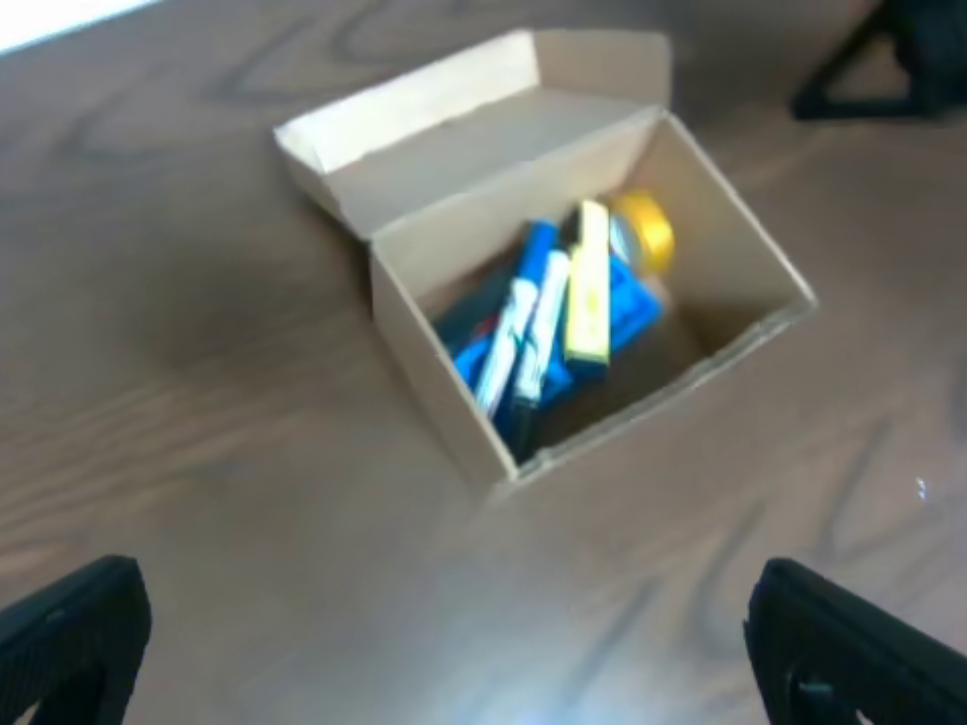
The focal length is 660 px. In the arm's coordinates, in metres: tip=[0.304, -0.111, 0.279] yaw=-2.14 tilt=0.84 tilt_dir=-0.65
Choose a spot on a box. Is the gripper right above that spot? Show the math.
Box: at (524, 127)
Going straight down, the gripper lands at: (391, 613)
Gap right in the image ≈ 0.072 m
Gap up in the image ≈ 0.285 m
Image right, in the arm's axes = (cos(yaw), sin(yaw)) = (cos(-2.14), sin(-2.14)) = (-0.539, -0.842)
Image up, in the arm's axes = (-sin(yaw), cos(yaw)) = (0.842, -0.539)
Move = gap right * image right + gap up * image up = 0.072 * (-0.539, -0.842) + 0.285 * (0.842, -0.539) = (0.201, -0.214) m
New position = tip + move = (0.304, -0.111) + (0.201, -0.214) = (0.505, -0.325) m
Length of the move = sqrt(0.201^2 + (-0.214)^2) = 0.294 m
Lined up (within 0.02 m)? 0.294 >= 0.02, so no
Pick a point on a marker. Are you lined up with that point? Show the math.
Marker: at (524, 288)
Going straight down, the gripper lands at: (391, 613)
Gap right in the image ≈ 0.071 m
Gap up in the image ≈ 0.179 m
Image right, in the arm's axes = (cos(yaw), sin(yaw)) = (cos(-2.14), sin(-2.14)) = (-0.539, -0.842)
Image up, in the arm's axes = (-sin(yaw), cos(yaw)) = (0.842, -0.539)
Move = gap right * image right + gap up * image up = 0.071 * (-0.539, -0.842) + 0.179 * (0.842, -0.539) = (0.112, -0.156) m
New position = tip + move = (0.304, -0.111) + (0.112, -0.156) = (0.416, -0.267) m
Length of the move = sqrt(0.112^2 + (-0.156)^2) = 0.192 m
Lined up (within 0.02 m)? 0.192 >= 0.02, so no
